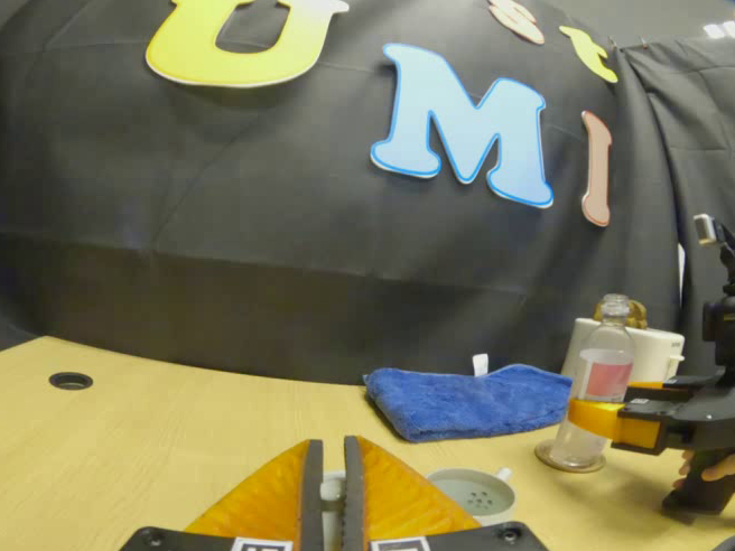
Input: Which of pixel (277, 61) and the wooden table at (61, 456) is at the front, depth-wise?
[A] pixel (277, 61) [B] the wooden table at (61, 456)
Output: [B] the wooden table at (61, 456)
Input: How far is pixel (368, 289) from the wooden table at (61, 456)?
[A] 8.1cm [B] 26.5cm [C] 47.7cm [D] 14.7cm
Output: [C] 47.7cm
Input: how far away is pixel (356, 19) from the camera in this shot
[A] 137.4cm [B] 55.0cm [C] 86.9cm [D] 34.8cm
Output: [B] 55.0cm
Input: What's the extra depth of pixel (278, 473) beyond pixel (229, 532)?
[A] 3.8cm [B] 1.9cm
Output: [A] 3.8cm
